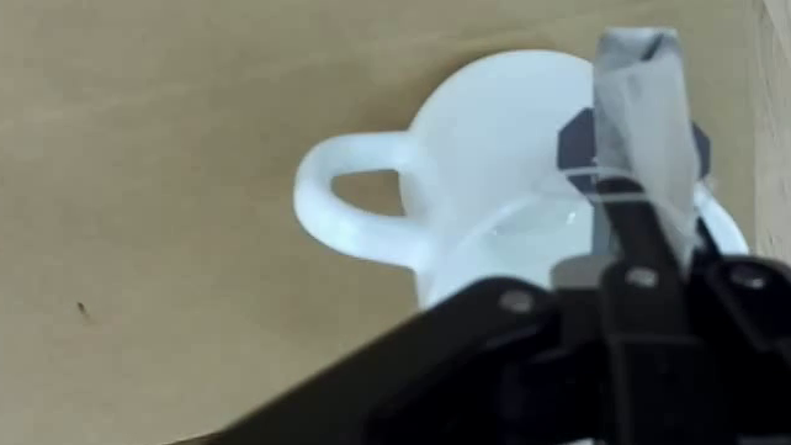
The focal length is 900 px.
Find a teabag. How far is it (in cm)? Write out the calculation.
Pixel: (643, 102)
Opposite edges: (597, 151), (696, 146)
Apparent span = √((696 - 597)² + (151 - 146)²) = 99 px
True span ≈ 1.7 cm
Distance from the camera = focal length · true span / apparent span = 900 · 1.7 / 99 = 15.5 cm
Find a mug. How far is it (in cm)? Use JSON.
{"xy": [500, 102], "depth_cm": 23.6}
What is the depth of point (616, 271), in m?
0.129
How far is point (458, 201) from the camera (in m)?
0.212
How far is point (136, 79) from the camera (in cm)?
26.0
